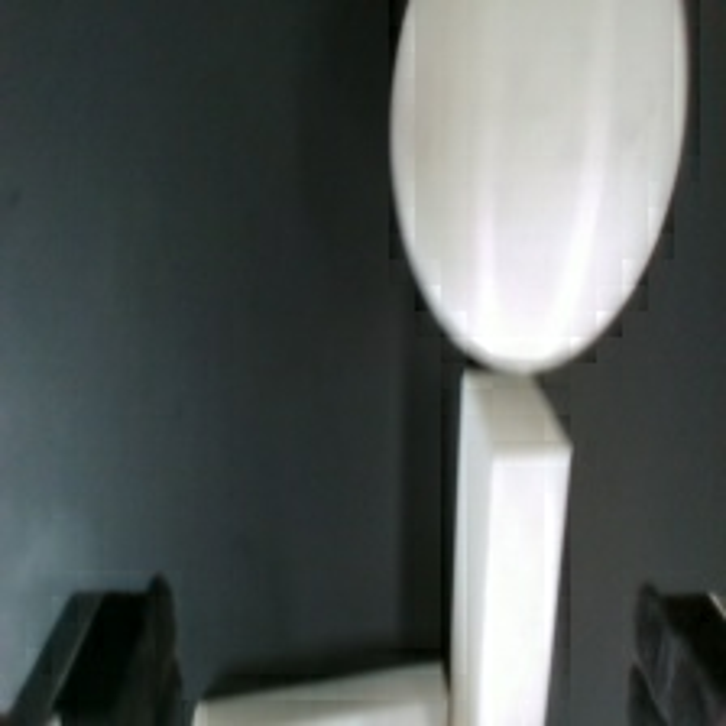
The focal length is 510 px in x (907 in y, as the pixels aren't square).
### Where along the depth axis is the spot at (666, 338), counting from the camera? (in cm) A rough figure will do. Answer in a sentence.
The camera sees the spot at (666, 338) at a depth of 17 centimetres.

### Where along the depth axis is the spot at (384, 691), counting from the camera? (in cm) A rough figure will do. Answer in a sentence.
The camera sees the spot at (384, 691) at a depth of 18 centimetres.

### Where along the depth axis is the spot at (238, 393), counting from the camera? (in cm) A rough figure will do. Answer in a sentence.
The camera sees the spot at (238, 393) at a depth of 15 centimetres.

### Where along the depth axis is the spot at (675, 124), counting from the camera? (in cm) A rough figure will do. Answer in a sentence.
The camera sees the spot at (675, 124) at a depth of 10 centimetres.

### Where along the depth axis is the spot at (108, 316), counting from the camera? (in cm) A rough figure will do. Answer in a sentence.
The camera sees the spot at (108, 316) at a depth of 15 centimetres.

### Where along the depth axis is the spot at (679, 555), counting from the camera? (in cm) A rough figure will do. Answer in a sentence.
The camera sees the spot at (679, 555) at a depth of 18 centimetres.

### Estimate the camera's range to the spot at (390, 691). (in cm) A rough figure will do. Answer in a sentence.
The spot at (390, 691) has a depth from the camera of 18 centimetres.

